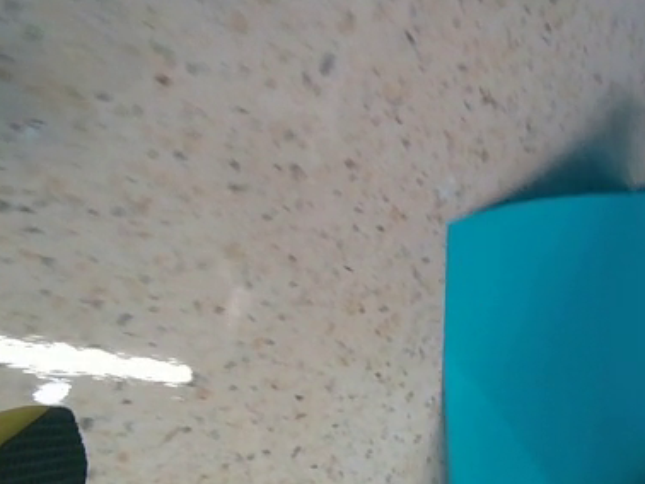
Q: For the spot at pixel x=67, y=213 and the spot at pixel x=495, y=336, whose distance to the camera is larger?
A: spot at pixel x=495, y=336
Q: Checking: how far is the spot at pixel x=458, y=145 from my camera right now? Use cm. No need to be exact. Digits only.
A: 20
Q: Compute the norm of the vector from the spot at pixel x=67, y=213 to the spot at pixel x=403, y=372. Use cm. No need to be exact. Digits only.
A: 13
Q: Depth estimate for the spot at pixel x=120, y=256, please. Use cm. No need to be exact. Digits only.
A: 16
